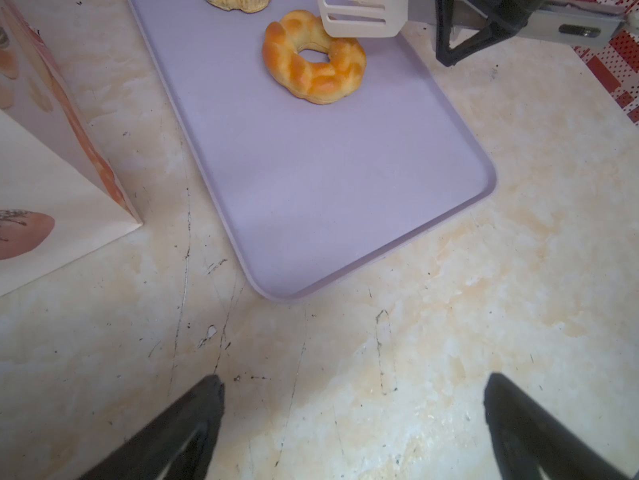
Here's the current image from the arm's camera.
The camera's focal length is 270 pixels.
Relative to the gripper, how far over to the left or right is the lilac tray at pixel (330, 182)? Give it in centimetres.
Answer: left: 1.9 cm
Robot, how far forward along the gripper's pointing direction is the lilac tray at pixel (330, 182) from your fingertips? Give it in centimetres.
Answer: about 18.2 cm
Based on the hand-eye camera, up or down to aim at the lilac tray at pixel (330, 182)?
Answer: up
